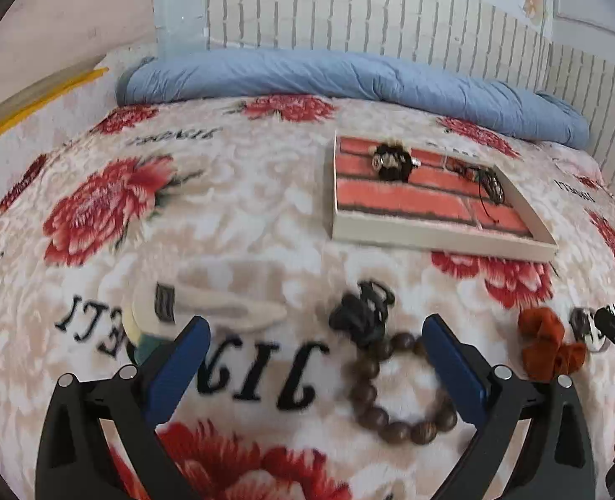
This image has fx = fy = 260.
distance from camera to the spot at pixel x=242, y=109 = 23.3 inches
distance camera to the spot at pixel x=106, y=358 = 6.2 inches
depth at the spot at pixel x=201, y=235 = 10.2 inches
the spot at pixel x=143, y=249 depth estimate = 9.5 inches
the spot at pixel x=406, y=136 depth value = 19.6 inches
